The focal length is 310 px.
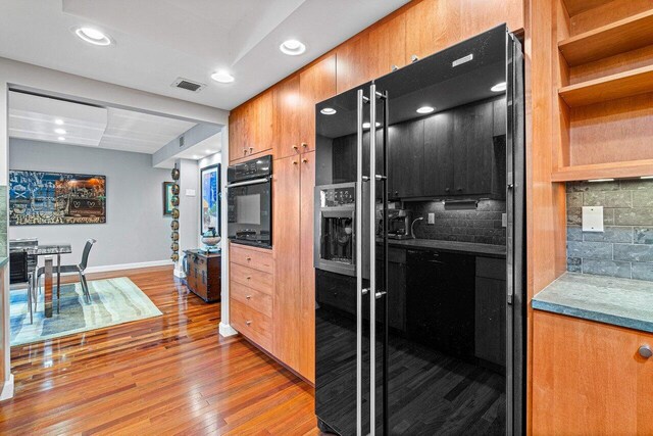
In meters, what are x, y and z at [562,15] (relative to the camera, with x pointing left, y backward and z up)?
(-1.03, -1.34, 0.88)

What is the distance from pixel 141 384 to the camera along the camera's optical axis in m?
2.27

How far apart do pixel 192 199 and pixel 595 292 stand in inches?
235

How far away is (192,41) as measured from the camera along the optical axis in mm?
2025

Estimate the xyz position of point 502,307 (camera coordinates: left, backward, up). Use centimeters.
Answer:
(-58, -100, -29)

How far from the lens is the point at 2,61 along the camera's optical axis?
2.08 meters

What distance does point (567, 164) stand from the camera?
144 cm

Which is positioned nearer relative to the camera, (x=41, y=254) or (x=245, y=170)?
(x=245, y=170)

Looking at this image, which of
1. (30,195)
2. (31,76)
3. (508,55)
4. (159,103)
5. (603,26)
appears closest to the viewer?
(508,55)

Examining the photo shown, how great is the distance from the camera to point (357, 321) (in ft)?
4.39

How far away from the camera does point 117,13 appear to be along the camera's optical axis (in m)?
1.73

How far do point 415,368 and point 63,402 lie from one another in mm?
2368

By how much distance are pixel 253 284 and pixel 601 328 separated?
238cm

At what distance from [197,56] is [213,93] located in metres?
0.65

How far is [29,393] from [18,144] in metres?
5.49

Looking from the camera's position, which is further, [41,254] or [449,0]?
[41,254]

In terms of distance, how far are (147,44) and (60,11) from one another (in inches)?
16.2

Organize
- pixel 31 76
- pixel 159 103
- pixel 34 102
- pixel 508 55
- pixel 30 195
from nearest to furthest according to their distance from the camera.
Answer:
pixel 508 55 < pixel 31 76 < pixel 159 103 < pixel 34 102 < pixel 30 195

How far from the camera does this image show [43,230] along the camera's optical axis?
5754 mm

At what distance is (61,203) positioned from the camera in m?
5.93

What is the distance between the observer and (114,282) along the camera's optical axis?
5.39 metres

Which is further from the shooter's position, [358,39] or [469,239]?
[358,39]

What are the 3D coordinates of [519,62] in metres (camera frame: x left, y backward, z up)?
(-0.69, -1.09, 0.55)
